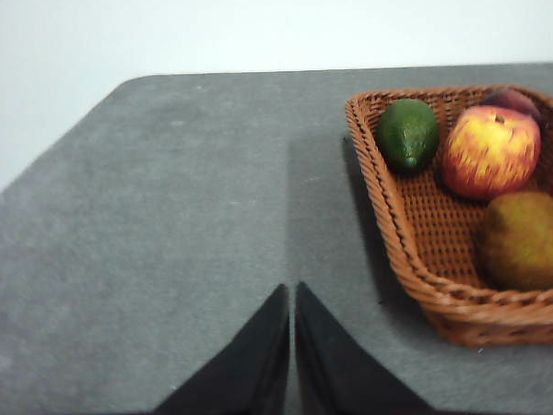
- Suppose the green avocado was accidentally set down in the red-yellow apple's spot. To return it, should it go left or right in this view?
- left
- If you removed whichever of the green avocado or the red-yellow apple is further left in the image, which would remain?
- the red-yellow apple
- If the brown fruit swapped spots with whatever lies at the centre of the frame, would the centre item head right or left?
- right
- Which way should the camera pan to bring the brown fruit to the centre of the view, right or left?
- right
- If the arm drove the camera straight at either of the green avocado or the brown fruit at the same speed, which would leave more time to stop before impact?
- the green avocado
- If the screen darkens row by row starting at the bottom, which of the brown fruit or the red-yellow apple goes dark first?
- the brown fruit
